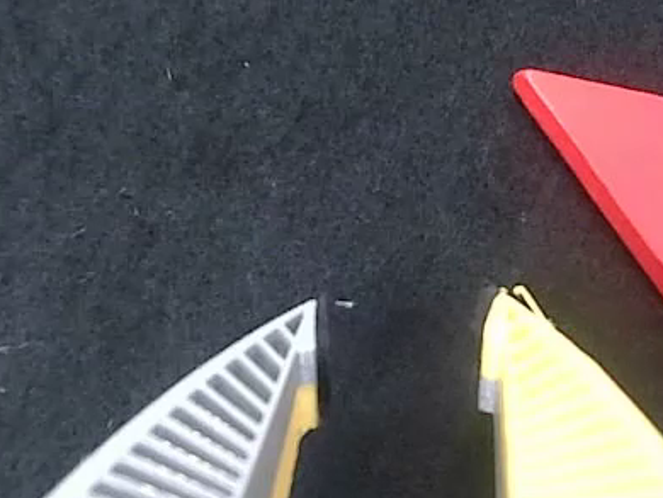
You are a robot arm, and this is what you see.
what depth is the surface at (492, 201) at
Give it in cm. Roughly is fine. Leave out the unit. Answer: 16
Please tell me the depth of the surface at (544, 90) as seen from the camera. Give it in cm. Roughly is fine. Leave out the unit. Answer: 16
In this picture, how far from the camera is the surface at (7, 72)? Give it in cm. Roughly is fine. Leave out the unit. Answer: 15
